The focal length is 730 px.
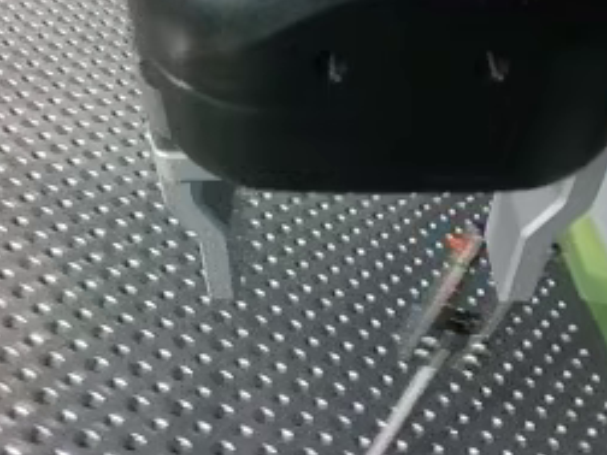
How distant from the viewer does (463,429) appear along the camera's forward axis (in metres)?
0.382

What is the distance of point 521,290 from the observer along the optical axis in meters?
0.165

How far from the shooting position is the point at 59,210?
416 millimetres

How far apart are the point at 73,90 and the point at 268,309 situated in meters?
0.219

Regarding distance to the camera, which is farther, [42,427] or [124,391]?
[124,391]

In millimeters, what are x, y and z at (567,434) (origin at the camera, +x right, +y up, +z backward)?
(145, -114, -400)

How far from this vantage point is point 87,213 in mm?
422

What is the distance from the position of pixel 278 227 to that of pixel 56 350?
0.537ft

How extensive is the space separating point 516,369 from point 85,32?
1.304 ft

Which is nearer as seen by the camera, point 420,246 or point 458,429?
point 458,429

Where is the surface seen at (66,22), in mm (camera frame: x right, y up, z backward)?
(-181, 156, -568)

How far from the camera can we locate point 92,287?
38.2 centimetres

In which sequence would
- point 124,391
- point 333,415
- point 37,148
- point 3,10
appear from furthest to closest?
point 3,10
point 37,148
point 333,415
point 124,391

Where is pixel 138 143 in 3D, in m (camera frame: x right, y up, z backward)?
(-0.108, 0.055, -0.484)

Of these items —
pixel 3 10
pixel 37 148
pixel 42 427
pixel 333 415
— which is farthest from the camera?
pixel 3 10

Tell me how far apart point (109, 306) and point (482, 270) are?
0.808 ft

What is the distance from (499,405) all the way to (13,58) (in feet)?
1.286

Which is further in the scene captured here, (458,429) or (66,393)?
(458,429)

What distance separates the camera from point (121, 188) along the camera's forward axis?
0.445 m

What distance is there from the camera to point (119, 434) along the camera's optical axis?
32.4cm

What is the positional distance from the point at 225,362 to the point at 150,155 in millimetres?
168

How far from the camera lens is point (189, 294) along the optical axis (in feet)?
1.300

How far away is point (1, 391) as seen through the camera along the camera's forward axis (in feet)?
1.073
